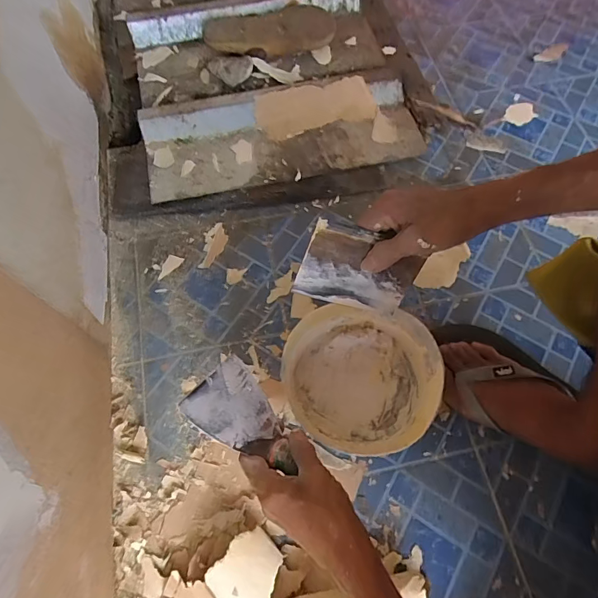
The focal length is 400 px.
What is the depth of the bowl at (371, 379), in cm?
50.1
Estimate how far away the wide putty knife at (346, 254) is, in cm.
40.7
